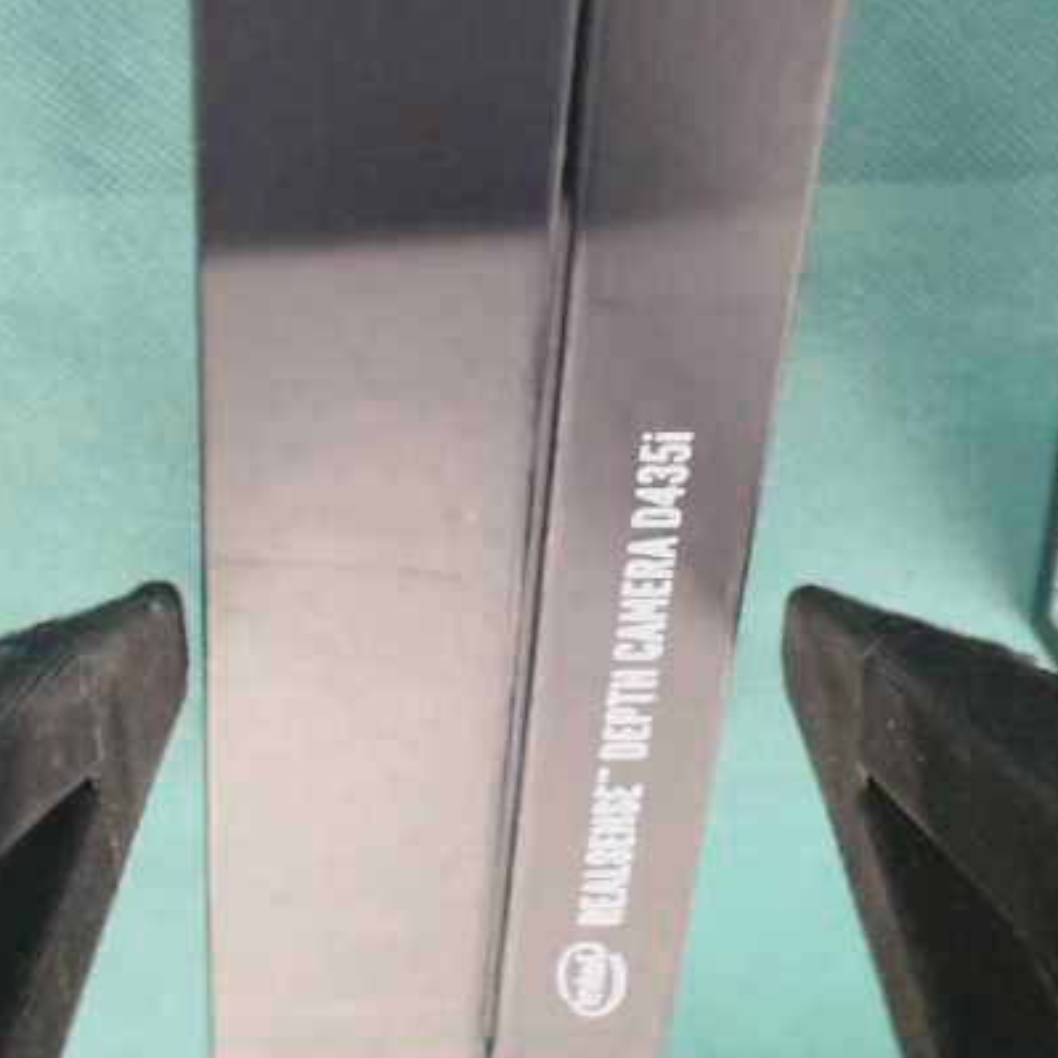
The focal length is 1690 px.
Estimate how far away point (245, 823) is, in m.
0.158
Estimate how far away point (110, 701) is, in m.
0.144
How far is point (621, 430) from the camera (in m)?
0.141
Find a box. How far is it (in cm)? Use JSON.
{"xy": [510, 160], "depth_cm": 12.8}
